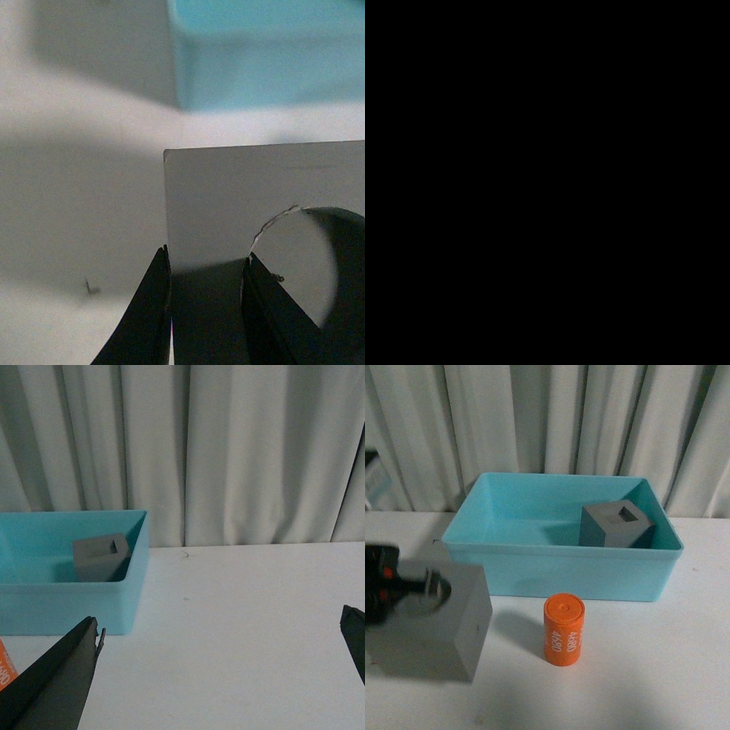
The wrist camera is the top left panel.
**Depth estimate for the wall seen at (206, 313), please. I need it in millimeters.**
91 mm.

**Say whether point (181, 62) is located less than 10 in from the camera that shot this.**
Yes.

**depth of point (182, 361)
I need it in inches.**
3.5 in.

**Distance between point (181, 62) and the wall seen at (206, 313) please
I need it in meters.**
0.133 m.

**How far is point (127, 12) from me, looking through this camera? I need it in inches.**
11.1 in.

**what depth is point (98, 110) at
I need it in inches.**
10.1 in.

